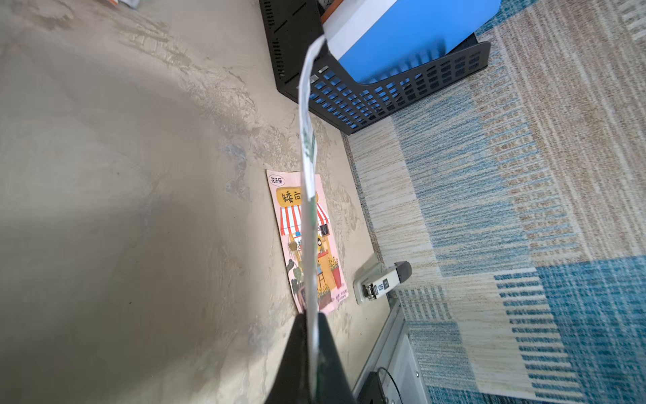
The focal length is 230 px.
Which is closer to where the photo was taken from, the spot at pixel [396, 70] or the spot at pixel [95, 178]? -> the spot at pixel [95, 178]
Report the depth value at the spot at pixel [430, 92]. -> 44.3 cm
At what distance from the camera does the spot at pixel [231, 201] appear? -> 21.1 cm
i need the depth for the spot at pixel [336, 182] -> 41.5 cm
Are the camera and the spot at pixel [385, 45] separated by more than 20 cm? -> yes
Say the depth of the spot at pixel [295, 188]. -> 29.6 cm
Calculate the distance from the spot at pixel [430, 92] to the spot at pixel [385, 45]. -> 15.7 cm
